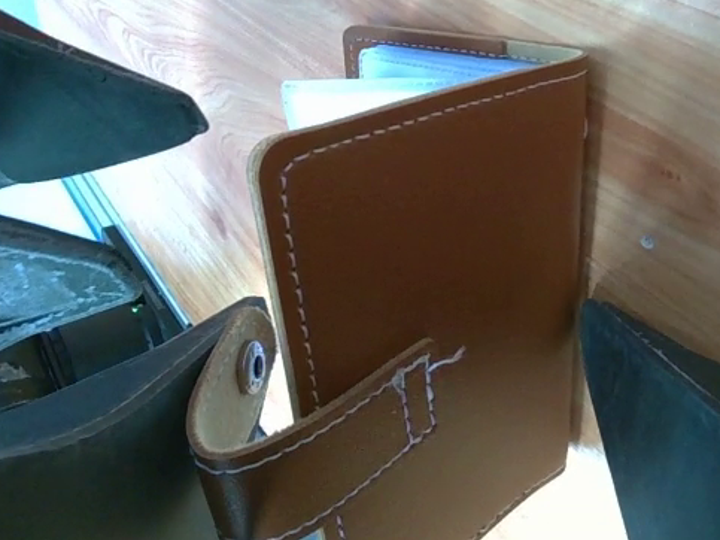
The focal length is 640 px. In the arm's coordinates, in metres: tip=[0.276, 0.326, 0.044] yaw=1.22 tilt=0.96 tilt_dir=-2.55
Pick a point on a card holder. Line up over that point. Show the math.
Card holder: at (418, 200)
Spot straight below the gripper: (512, 271)
Error right in the image ≈ 0.022 m, ignoring height (the point only appears left of the landing spot because of the viewpoint)
Error up in the image ≈ 0.037 m
Image right, in the arm's axes = (cos(yaw), sin(yaw)) = (cos(1.22), sin(1.22)) = (0.344, 0.939)
Image up, in the arm's axes = (-sin(yaw), cos(yaw)) = (-0.939, 0.344)
Move = error right × image right + error up × image up = 0.022 × (0.344, 0.939) + 0.037 × (-0.939, 0.344) = (-0.027, 0.033) m
Goal = tip + move = (0.276, 0.326) + (-0.027, 0.033) = (0.249, 0.359) m
Distance to move = √((-0.027)² + 0.033²) = 0.043 m
Already lined up (within 0.02 m)? 0.043 ≥ 0.02, so no
